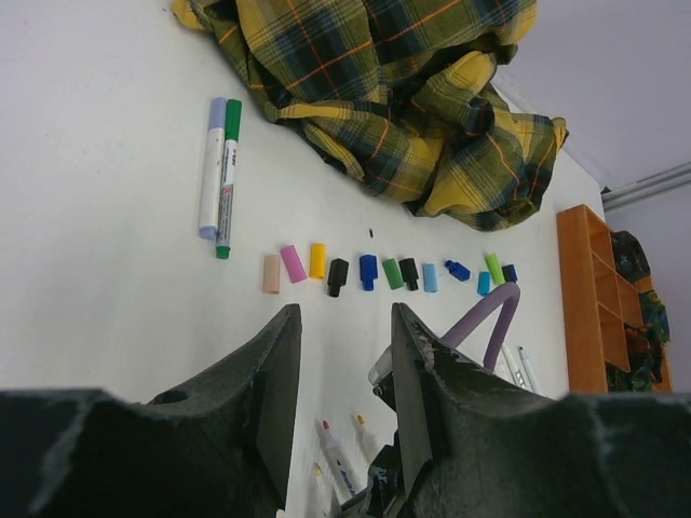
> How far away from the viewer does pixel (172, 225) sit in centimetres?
about 29.9 cm
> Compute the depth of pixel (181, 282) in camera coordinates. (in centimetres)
about 29.3 cm
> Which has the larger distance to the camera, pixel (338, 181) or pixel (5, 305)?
pixel (338, 181)
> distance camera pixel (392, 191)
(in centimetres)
about 42.0 cm
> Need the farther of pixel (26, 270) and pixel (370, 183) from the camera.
pixel (370, 183)
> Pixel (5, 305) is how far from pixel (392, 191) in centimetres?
about 31.4 cm
